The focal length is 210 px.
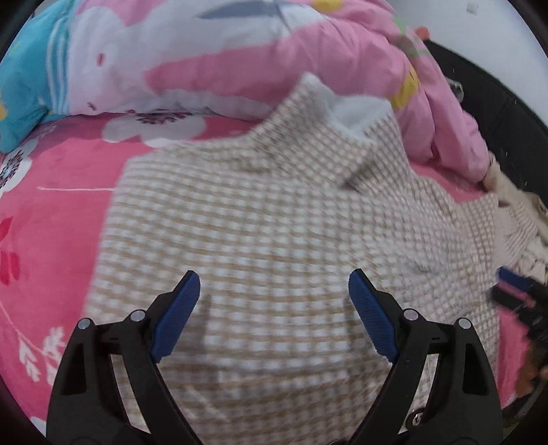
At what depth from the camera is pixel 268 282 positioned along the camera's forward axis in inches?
5.70

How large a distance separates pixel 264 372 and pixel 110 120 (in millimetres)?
441

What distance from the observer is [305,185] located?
0.697 feet

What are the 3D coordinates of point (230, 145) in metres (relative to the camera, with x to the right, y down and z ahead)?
(-0.050, -0.088, 0.226)

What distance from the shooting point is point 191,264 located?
0.140m

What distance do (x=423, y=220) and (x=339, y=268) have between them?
0.139m

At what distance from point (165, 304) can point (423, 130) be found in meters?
0.417

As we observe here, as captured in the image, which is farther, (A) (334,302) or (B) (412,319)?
(A) (334,302)

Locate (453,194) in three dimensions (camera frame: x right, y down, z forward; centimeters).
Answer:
(36.8, -5.4, 31.4)

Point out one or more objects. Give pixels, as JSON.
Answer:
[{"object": "pink flowered sheet", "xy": [49, 211]}]

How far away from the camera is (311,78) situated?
0.206m

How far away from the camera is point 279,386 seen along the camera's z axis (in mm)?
108

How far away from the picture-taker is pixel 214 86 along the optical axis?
23.1 centimetres

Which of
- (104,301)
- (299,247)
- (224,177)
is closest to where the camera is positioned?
(104,301)

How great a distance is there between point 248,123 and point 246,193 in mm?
166

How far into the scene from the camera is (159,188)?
164 millimetres

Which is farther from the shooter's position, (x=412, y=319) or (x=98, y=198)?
(x=98, y=198)

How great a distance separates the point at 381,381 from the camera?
4.33 inches
